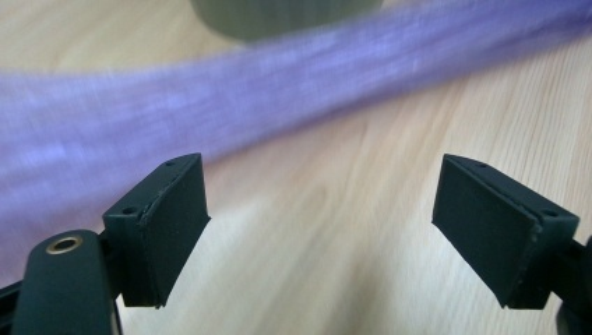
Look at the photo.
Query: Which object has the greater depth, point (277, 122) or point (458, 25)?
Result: That's point (458, 25).
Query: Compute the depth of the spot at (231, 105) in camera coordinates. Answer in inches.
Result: The spot at (231, 105) sits about 7.5 in away.
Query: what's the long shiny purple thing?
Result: It looks like a strip of thin, shiny plastic film or sheer fabric, but it's too blurry to say which.
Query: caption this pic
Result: An open dark gripper over a pale wooden surface, with a blurry strip of shiny purple material and the bottom of a greenish round object behind it.
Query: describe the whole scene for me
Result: A light wood-grain surface fills most of the view, with a shiny purple strip running across it from the left side up to the top right. Part of a dull greenish round object shows at the top edge. Two dark gripper fingers are in the foreground, open with nothing between them.
